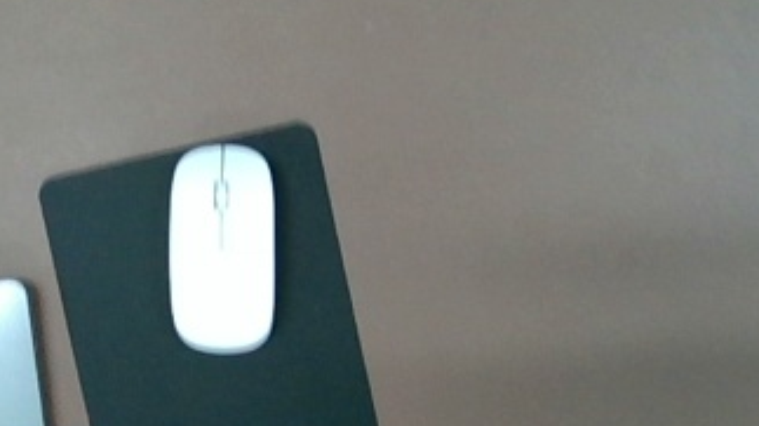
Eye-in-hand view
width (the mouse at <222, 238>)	2.2 in
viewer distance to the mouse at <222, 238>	19.6 in
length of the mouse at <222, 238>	4.6 in
